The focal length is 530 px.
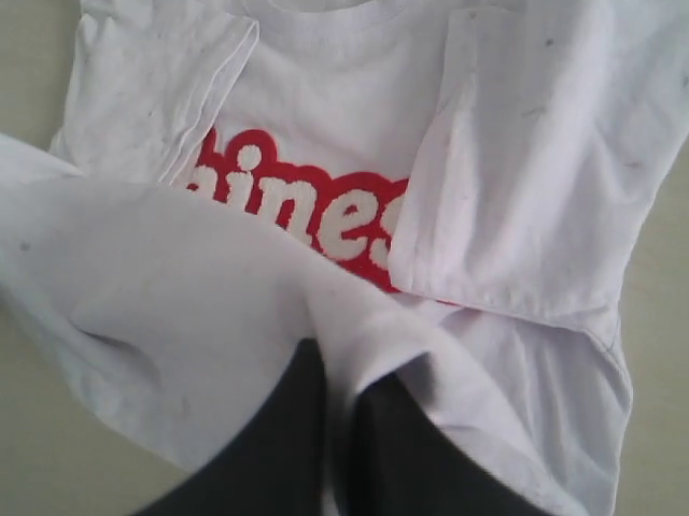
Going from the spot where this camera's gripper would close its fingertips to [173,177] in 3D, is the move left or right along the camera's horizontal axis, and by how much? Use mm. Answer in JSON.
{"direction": "left", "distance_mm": 120}

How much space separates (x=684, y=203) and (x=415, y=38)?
0.589 feet

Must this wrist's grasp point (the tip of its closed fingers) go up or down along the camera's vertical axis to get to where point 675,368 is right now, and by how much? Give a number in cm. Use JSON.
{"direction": "down", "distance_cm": 2.6}

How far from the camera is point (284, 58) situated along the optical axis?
1.224 feet

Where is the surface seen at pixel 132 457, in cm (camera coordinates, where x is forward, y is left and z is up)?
(33.1, 12.9, -13.7)

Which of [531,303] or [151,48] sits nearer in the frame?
[531,303]

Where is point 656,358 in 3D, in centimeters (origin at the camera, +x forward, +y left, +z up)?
(24.0, -14.0, -5.5)

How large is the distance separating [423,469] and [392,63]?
0.302 metres

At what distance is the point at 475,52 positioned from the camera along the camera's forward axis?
1.037 ft

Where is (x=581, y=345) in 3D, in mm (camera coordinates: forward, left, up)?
(252, -113, -52)

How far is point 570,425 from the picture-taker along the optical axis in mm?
245

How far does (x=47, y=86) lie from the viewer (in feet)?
1.546

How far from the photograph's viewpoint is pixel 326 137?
34.1cm

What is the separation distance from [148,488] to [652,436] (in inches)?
10.77

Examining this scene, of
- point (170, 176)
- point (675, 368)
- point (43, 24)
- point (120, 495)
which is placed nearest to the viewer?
point (675, 368)

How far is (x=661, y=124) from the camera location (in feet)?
0.872

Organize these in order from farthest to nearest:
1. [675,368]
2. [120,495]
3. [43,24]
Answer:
[43,24], [120,495], [675,368]

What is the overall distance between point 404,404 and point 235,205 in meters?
0.282

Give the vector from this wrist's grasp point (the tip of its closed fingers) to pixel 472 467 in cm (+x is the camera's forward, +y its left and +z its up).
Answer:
(-4.9, -1.8, 0.1)

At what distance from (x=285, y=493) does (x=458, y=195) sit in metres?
0.247

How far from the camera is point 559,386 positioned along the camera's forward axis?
0.251 m

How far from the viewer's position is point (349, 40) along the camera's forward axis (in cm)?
35.5

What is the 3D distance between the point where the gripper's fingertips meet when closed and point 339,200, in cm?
21.2

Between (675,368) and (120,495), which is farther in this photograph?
(120,495)

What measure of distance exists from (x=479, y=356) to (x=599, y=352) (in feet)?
0.179

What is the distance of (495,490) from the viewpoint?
6.5cm

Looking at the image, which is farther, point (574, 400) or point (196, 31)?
point (196, 31)
